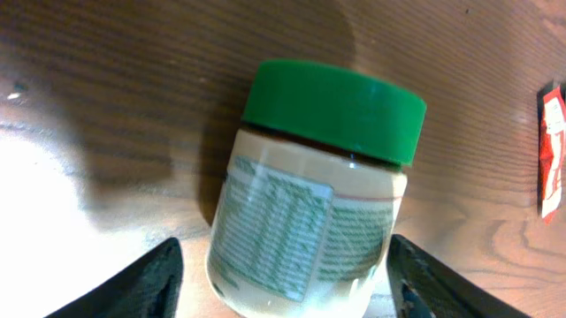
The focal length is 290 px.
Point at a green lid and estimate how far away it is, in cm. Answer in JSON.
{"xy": [315, 101], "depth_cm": 8.3}
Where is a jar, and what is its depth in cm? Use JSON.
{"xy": [325, 145], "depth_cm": 8.5}
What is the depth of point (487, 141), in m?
0.243
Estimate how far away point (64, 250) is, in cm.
10.9
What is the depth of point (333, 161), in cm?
8.3
